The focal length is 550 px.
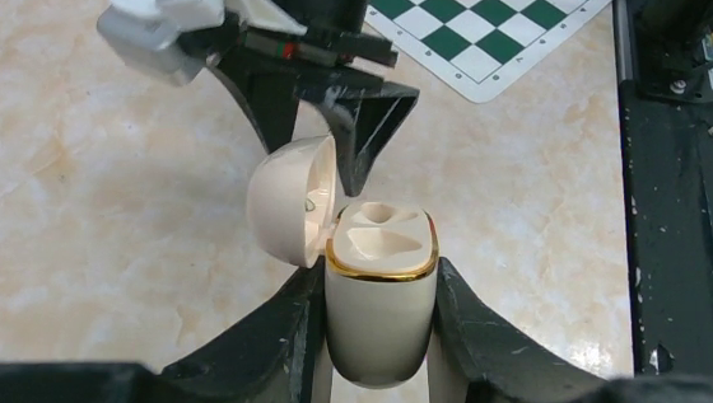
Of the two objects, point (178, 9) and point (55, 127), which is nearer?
point (178, 9)

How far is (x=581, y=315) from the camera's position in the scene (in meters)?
0.388

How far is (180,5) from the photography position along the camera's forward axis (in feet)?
0.707

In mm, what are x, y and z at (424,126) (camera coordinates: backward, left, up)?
(-473, -59, 65)

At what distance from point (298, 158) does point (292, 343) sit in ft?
0.164

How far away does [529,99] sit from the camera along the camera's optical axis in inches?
19.52

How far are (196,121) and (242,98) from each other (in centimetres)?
14.8

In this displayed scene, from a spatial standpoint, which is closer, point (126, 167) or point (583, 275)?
point (583, 275)

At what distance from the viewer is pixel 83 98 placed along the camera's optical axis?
47.1 cm

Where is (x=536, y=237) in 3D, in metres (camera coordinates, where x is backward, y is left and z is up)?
(-0.421, -0.140, -0.028)

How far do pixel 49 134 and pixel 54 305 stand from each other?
15.2 centimetres

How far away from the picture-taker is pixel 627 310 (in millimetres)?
392

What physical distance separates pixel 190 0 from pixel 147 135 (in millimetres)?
263

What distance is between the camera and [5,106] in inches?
18.21

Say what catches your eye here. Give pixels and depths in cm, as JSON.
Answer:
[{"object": "cream charging case", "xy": [380, 315], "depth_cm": 10.0}]

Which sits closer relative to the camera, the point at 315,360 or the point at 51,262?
the point at 315,360

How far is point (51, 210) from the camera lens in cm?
41.4

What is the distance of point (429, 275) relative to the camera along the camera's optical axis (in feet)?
0.336
